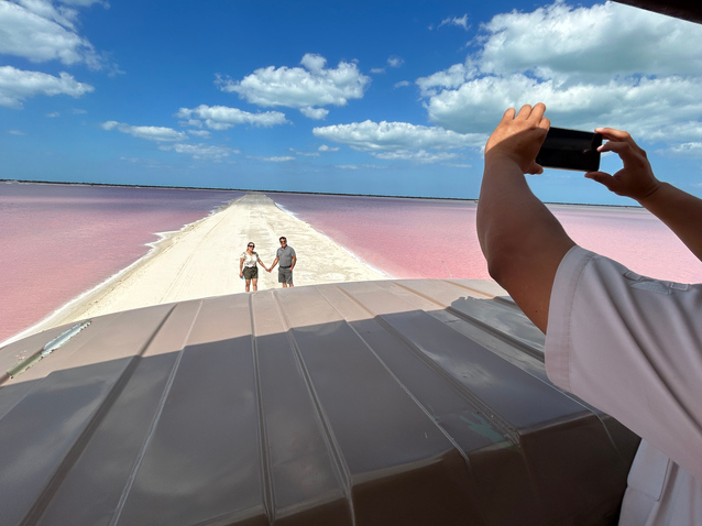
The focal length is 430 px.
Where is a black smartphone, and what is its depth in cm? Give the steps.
Position in the image: (570, 150)
Opposite edges: (540, 150), (600, 153)
Size in pixels = √((600 − 540)² + (153 − 150)²) = 60 px
True size ≈ 12.0 cm
Distance = focal length × true size / size in pixels = 430 × 12.0 / 60 = 86.0 cm
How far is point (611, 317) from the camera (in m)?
0.453
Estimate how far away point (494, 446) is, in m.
0.690
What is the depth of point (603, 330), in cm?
45.7
